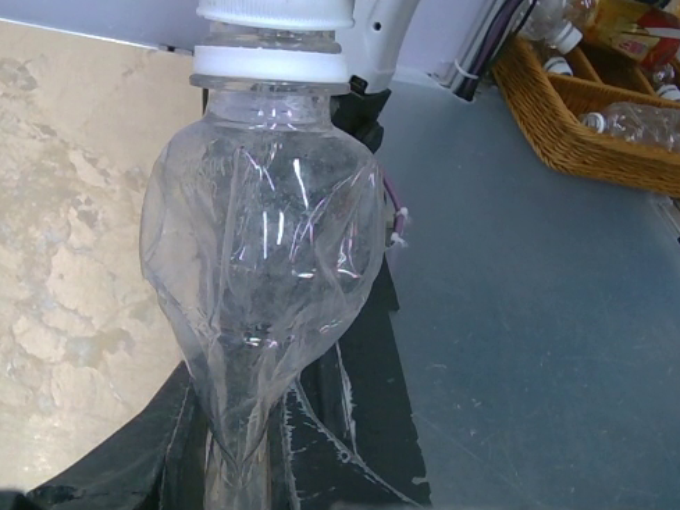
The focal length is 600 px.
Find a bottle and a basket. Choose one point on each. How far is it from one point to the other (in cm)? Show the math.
Bottle: at (267, 248), depth ≈ 11.0 cm
Basket: at (636, 110), depth ≈ 72.7 cm
Offset in the image plane ≈ 48.8 cm
Depth offset = 72.7 − 11.0 = 61.7 cm
Total distance = √(offset in the image plane² + depth offset²) = √(48.8² + 61.7²) = 78.7 cm
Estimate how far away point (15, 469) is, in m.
0.352
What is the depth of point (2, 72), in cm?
57.9
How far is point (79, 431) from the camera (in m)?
0.377
